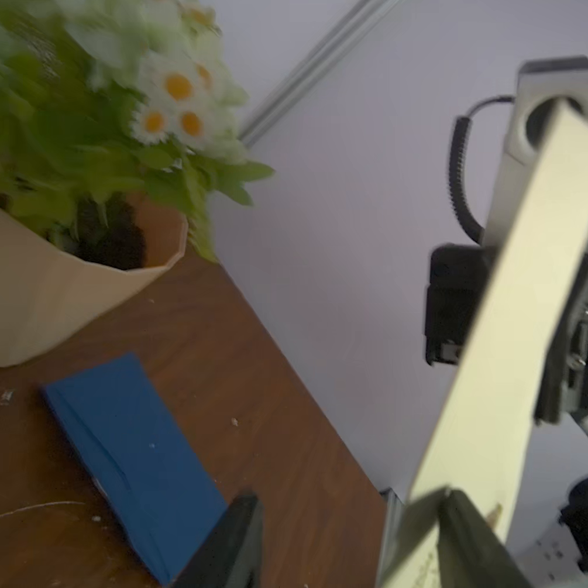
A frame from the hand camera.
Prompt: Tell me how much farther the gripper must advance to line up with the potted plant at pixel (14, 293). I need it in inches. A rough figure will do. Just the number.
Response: 7

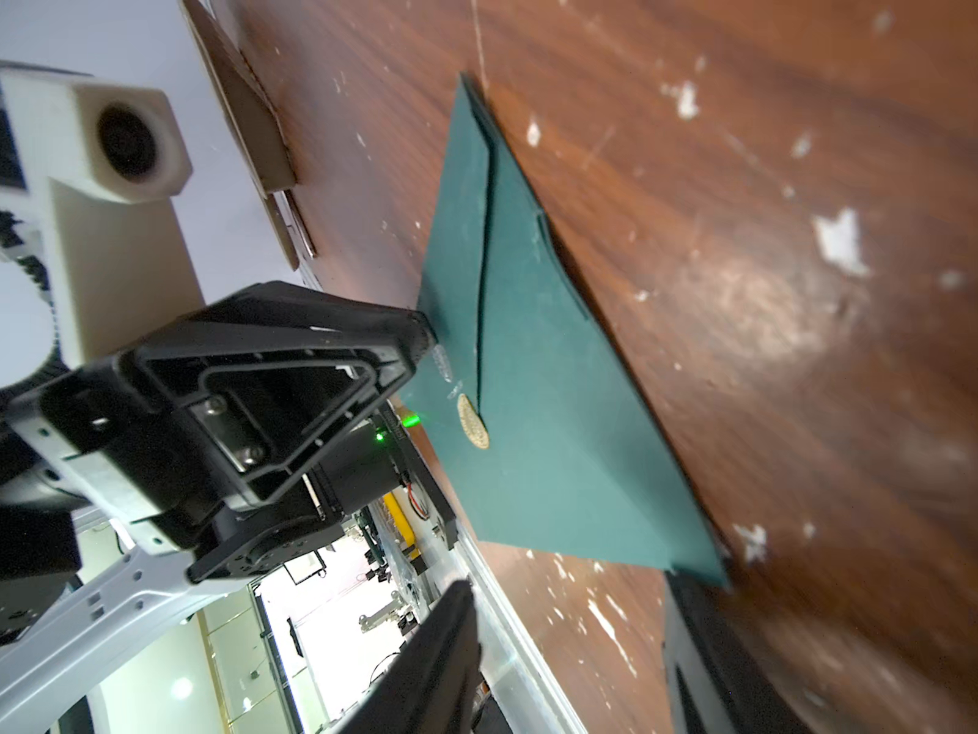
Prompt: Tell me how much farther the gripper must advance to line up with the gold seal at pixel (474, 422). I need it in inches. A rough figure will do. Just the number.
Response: 3

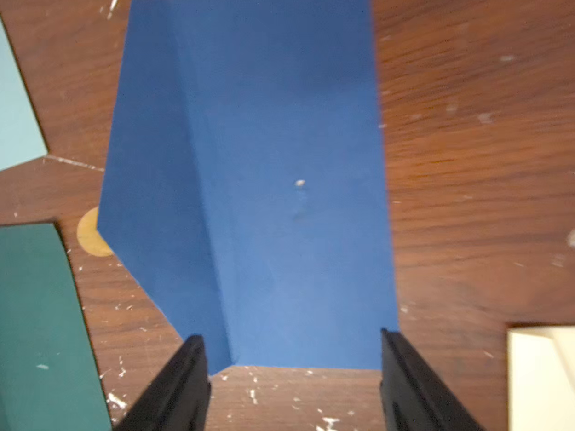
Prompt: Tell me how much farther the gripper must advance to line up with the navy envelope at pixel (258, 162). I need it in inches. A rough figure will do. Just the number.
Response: 4

